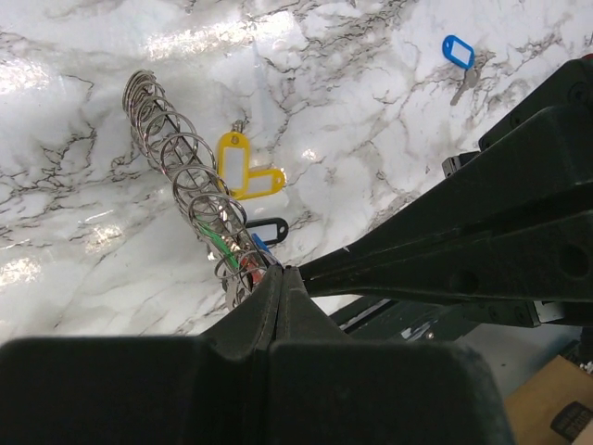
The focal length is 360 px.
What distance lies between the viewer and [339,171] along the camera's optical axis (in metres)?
0.331

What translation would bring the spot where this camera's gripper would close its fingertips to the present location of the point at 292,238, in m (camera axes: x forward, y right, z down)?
(0.174, 0.000, -0.008)

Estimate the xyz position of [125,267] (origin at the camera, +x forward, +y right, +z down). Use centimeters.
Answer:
(25.4, -12.2, 2.8)

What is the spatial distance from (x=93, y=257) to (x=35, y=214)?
0.042m

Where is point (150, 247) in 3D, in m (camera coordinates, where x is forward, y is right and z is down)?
(0.259, -0.106, 0.015)

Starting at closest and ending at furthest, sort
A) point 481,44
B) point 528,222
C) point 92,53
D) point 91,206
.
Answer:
1. point 528,222
2. point 92,53
3. point 91,206
4. point 481,44

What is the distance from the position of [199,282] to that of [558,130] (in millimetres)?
254

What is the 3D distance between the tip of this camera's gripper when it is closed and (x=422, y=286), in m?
0.055

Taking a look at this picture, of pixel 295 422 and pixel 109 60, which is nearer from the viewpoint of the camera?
pixel 295 422

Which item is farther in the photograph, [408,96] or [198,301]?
[408,96]

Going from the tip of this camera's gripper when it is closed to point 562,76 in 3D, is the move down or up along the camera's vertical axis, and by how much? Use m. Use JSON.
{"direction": "up", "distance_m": 0.059}

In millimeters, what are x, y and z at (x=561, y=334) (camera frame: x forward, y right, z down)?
(738, 541, 221)

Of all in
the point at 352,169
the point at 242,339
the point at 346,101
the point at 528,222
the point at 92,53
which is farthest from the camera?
the point at 352,169

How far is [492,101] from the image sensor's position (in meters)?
0.423

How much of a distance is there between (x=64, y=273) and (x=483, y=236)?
0.245 m

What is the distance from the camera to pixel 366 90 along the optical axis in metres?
0.323

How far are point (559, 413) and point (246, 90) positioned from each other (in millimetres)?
710

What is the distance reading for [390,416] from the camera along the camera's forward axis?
30 millimetres

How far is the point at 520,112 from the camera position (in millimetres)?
112

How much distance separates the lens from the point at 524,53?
1.416 feet

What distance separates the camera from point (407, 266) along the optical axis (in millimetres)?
130

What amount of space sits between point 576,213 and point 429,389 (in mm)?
80

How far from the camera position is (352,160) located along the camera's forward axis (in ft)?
1.102

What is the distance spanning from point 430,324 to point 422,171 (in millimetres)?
209

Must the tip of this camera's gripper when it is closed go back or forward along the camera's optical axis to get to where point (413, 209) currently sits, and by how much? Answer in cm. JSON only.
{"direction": "back", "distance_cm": 2.0}

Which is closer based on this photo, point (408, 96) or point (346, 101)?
point (346, 101)

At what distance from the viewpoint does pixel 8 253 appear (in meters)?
0.215
